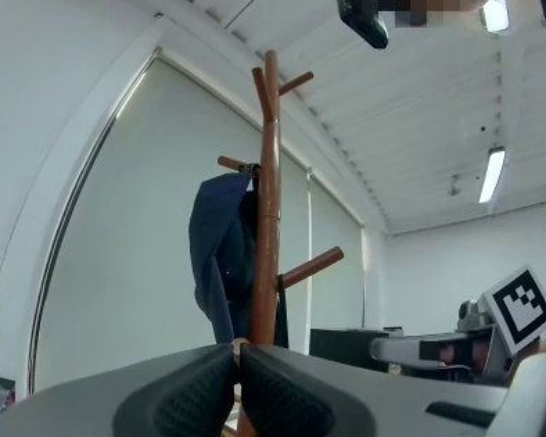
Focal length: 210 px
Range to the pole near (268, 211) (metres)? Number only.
0.30
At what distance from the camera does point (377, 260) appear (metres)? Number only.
3.57
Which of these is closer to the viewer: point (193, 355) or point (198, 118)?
point (193, 355)
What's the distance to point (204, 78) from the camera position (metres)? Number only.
1.47
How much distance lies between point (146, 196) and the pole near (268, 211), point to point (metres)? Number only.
0.92
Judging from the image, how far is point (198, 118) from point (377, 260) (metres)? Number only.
3.53
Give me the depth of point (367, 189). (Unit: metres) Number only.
3.51
